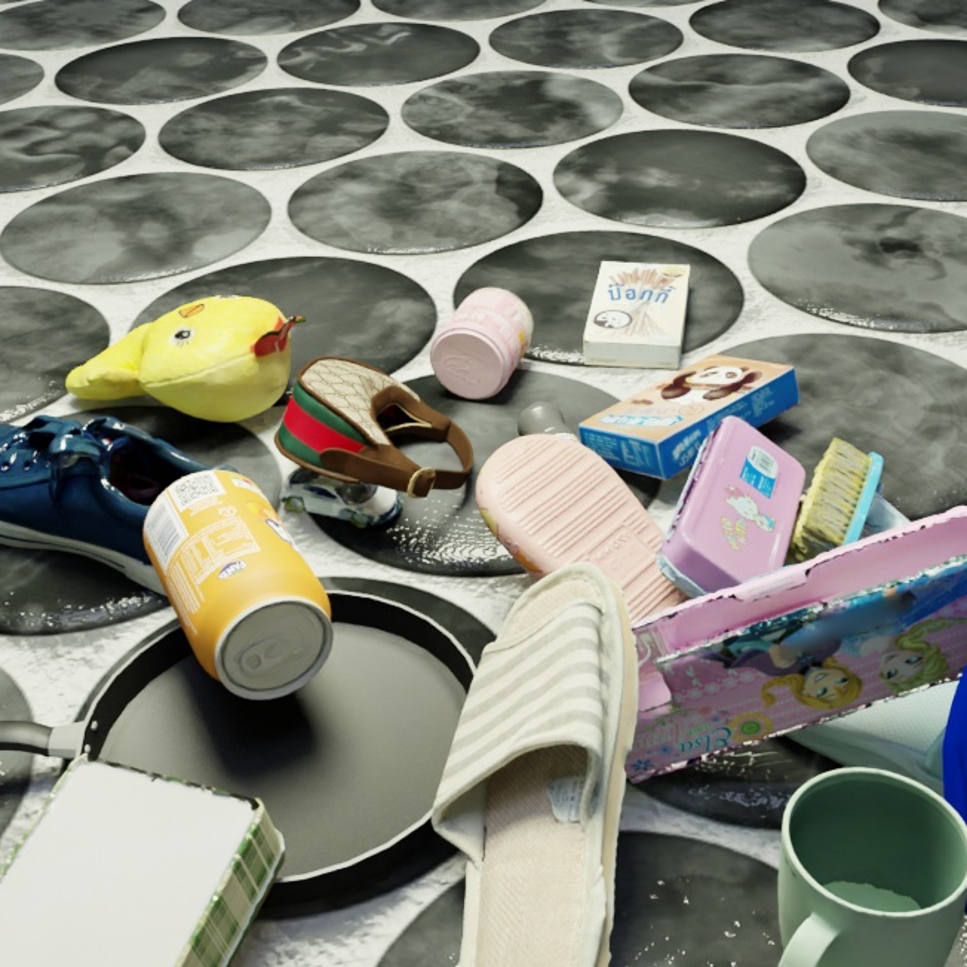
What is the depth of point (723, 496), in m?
0.866
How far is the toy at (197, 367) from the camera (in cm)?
107.6
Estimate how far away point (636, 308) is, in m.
1.176
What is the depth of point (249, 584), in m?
0.760
